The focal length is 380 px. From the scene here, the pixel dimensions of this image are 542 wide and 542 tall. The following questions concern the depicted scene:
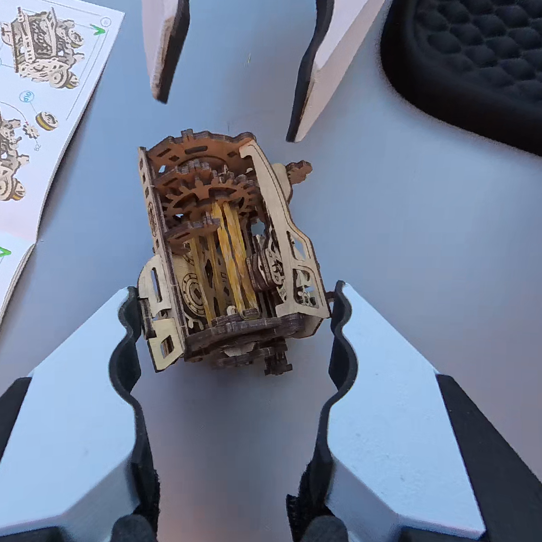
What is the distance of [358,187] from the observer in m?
0.231

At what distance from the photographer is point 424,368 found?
0.093m

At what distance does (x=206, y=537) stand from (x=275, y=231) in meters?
0.148

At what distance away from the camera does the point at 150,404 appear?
0.181 metres

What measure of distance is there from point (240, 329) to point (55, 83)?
0.645 feet

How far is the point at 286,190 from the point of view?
0.534ft

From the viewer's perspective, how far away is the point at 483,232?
0.760 feet

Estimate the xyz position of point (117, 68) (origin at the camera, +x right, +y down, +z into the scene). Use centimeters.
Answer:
(-9.2, -11.6, 23.4)

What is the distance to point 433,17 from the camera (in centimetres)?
24.4

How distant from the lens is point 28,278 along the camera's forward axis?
0.192 m

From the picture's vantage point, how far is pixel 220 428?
0.597 ft

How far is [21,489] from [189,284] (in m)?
0.093

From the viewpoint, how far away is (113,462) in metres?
0.064

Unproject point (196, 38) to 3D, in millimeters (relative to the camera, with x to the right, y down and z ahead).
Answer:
(-47, -136, 246)

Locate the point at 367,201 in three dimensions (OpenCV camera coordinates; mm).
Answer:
(53, -37, 229)
